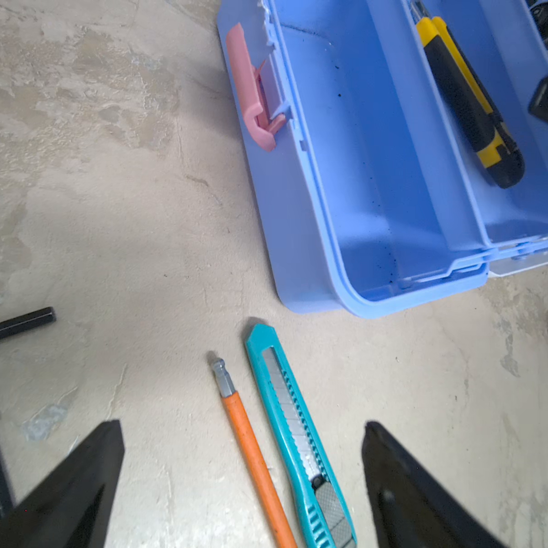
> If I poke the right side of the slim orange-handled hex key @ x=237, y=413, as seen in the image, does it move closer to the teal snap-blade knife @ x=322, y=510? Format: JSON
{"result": "no"}
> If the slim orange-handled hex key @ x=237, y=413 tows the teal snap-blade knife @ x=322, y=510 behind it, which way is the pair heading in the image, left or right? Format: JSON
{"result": "left"}
